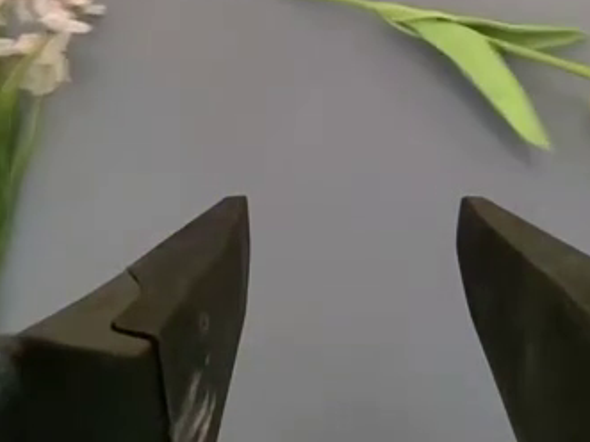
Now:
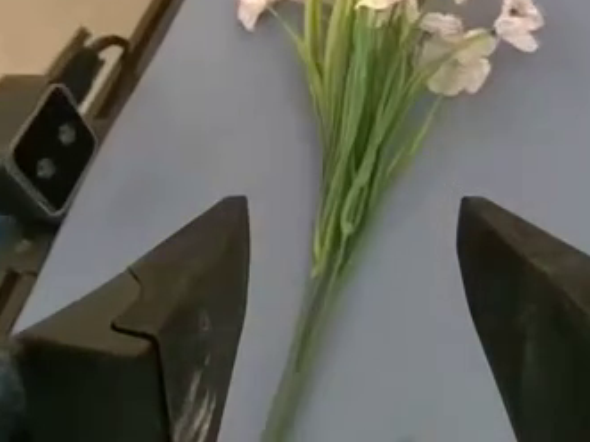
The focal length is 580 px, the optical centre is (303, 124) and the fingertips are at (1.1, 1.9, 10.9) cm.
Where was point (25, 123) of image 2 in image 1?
out of view
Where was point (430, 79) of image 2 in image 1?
[27, 84]
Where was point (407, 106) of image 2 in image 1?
[8, 118]
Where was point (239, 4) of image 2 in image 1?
out of view
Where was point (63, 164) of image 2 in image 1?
out of view
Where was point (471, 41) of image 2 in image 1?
[41, 43]
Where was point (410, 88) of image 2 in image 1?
[1, 105]
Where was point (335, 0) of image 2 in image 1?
out of view
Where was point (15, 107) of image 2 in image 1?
out of view
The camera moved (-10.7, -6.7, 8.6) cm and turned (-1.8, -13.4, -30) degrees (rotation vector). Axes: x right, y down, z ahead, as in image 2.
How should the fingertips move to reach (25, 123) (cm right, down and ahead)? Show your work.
Same point in image 1: out of view, so can't triangulate
Depth ≈ 21.4 cm
Right of the camera = (x - centre x) × depth / focal length = (25 - 303) × 21.4 / 580 = -10.3 cm
Down from the camera = (y - centre y) × depth / focal length = (123 - 124) × 21.4 / 580 = 0.0 cm
Offset = (right, down, depth) - fingertips = (-10.3, 0.0, 21.4) - (1.1, 1.9, 10.9) = (-11.4, -1.9, 10.5) cm
Would closing now pinch that exact spot? no
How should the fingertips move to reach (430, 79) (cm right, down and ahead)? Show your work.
Same point in image 1: (27, 84)
Lens distortion: small
Without the rotation = (27, 84) rotated by (1.8, 13.4, 30) degrees = (229, -21)
Disparity in x = 229 - 430 = -201 px
Pixels from centre = 229 - 303 = -74 px
Depth = (focal length × move right - pixels from centre × move ahead) / disparity = (580 × (-10.7) - (-74) × 8.6) / (-201) = (-6206 - (-636.4)) / (-201) = -5569.6 / (-201) = 27.7 cm
Right of the camera = (x - centre x) × depth / focal length = (430 - 303) × 27.7 / 580 = 6.1 cm
Down from the camera = (y - centre y) × depth / focal length = (79 - 124) × 27.7 / 580 = -2.1 cm
Offset = (right, down, depth) - fingertips = (6.1, -2.1, 27.7) - (1.1, 1.9, 10.9) = (5.0, -4.0, 16.8) cm
Would closing now pinch that exact spot? no
